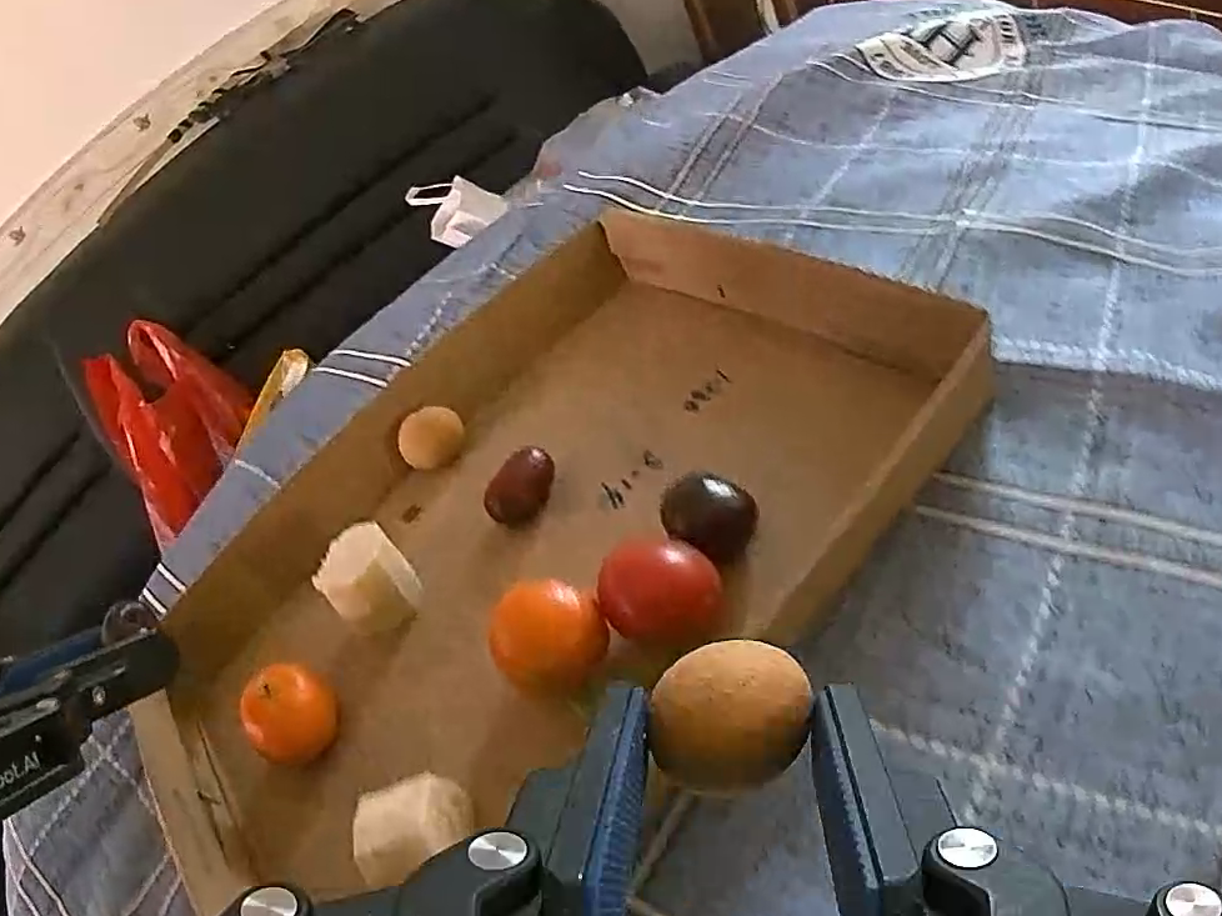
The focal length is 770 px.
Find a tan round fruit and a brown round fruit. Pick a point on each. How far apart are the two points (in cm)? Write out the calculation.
Tan round fruit: pixel (727, 715), depth ≈ 11.2 cm
Brown round fruit: pixel (706, 511), depth ≈ 22.7 cm
Gap across the image ≈ 3.0 cm
Depth gap = 22.7 - 11.2 = 11.5 cm
Straight-line distance = √(gap across the image² + depth gap²) = √(3.0² + 11.5²) = 11.9 cm
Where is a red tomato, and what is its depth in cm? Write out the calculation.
Location: (657, 585)
Edge pixels: (596, 591), (722, 591)
Apparent span = 722 - 596 = 126 px
True span ≈ 3.5 cm
Distance from the camera = focal length × true span / apparent span = 770 × 3.5 / 126 = 21.4 cm
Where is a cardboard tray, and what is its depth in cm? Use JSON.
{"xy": [651, 354], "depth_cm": 31.8}
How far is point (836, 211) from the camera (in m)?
0.357
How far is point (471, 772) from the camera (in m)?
0.214
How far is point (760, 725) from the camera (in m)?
0.111
